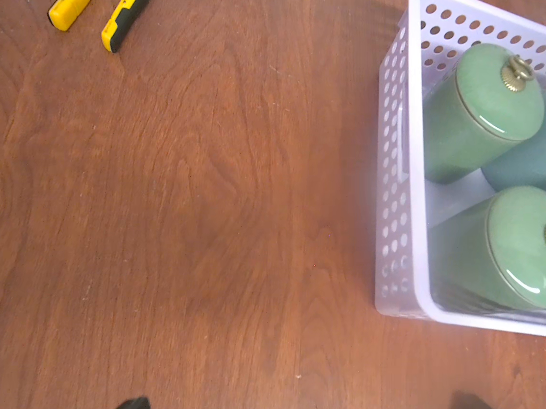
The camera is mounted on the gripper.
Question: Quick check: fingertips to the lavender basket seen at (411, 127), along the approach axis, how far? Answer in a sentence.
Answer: Counting only the direction the gripper points, the lavender basket seen at (411, 127) is ahead of the jaw tips by 16.0 centimetres.

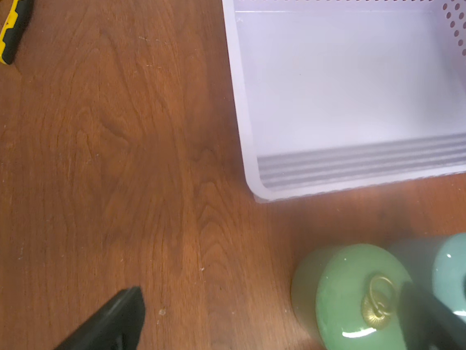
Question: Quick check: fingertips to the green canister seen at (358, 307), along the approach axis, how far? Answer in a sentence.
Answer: Counting only the direction the gripper points, the green canister seen at (358, 307) is ahead of the jaw tips by 5.5 centimetres.

